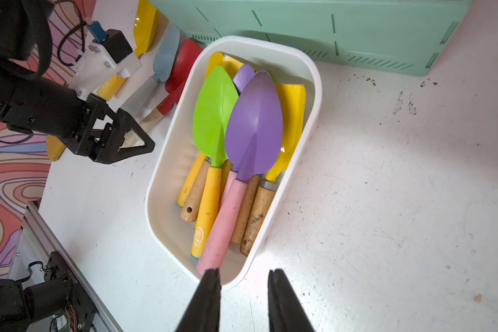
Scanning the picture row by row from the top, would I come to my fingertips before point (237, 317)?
Yes.
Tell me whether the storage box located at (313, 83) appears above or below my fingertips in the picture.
In the picture, the storage box located at (313, 83) is above the fingertips.
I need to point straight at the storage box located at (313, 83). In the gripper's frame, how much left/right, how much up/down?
It's 2.4 inches to the right and 2.5 inches up.
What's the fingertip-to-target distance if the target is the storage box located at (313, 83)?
It measures 6.6 inches.
